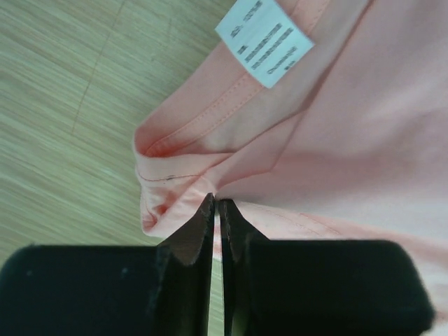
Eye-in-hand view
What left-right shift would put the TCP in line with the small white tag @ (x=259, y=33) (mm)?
Right 17 mm.
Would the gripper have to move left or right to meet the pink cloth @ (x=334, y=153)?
Right.
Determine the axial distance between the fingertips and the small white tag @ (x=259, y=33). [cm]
2.9 cm.
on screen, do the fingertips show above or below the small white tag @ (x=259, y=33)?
Below.
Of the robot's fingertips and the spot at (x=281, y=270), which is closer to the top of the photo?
The robot's fingertips.
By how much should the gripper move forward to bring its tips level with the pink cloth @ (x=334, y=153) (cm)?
1.4 cm.
